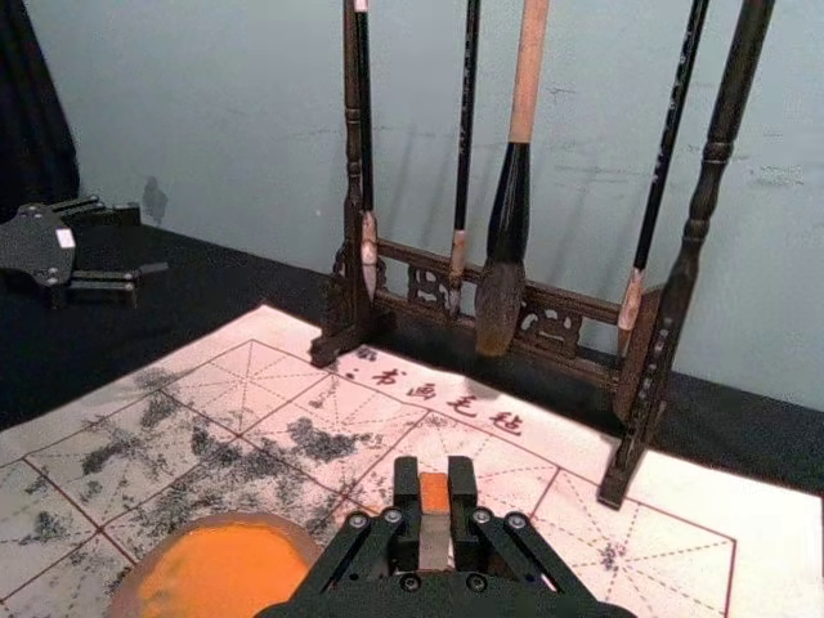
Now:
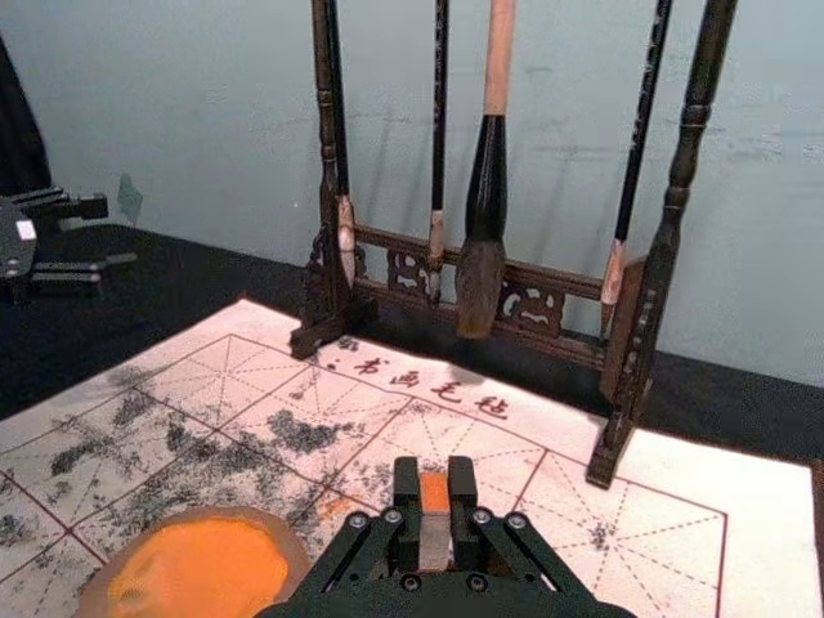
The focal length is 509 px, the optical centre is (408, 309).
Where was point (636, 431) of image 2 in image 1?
[648, 454]
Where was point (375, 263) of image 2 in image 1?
[396, 276]
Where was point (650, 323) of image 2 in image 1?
[666, 350]
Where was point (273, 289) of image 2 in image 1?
[294, 295]
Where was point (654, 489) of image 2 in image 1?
[665, 513]
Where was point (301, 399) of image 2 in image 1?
[321, 408]
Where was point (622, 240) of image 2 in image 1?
[641, 268]
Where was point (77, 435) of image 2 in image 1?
[107, 436]
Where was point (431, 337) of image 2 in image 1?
[448, 350]
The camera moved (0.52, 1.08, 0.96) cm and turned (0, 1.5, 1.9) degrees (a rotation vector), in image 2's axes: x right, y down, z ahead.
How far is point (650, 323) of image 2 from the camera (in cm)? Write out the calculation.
Same point in image 1: (666, 350)
Lens distortion: small
With the camera's turn undone = (666, 350) rotated by (0, -1.5, -1.9) degrees = (651, 341)
Parallax in y = 341 - 323 = 18 px
Pixels from centre = 341 - 309 = 32 px
Depth = (focal length * move down - pixels from centre * move ahead) / parallax = (509 * 1.08 - 32 * 0.96) / 18 = (549.72 - 30.72) / 18 = 519 / 18 = 28.8 cm
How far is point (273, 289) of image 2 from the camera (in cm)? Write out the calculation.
Same point in image 1: (294, 295)
Lens distortion: small
With the camera's turn undone = (294, 295) rotated by (0, -1.5, -1.9) degrees = (280, 299)
Parallax in y = 299 - 289 = 10 px
Pixels from centre = 299 - 309 = -10 px
Depth = (focal length * move down - pixels from centre * move ahead) / parallax = (509 * 1.08 - (-10) * 0.96) / 10 = (549.72 - (-9.6)) / 10 = 559.32 / 10 = 55.9 cm
